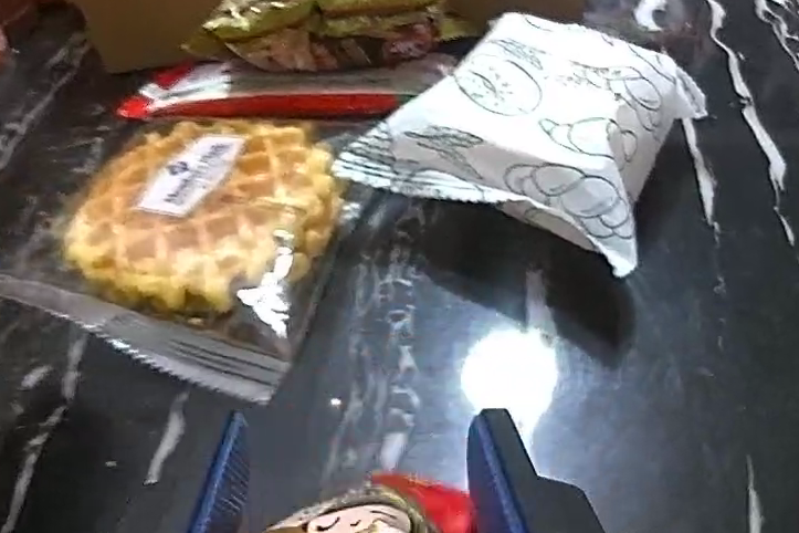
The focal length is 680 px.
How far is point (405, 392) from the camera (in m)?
0.173
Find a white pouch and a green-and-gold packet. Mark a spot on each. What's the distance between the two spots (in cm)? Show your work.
White pouch: at (539, 140), depth ~ 17.6 cm
Green-and-gold packet: at (335, 19), depth ~ 22.3 cm
Offset in the image plane ~ 7.5 cm
Depth offset = 22.3 - 17.6 = 4.7 cm
Distance = sqrt(offset in the image plane**2 + depth offset**2) = sqrt(7.5**2 + 4.7**2) = 8.9 cm
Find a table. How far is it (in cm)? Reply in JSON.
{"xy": [760, 262], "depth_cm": 17.8}
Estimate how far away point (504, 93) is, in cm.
18.9
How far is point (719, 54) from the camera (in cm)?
25.3
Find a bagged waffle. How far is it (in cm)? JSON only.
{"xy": [202, 212], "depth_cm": 19.0}
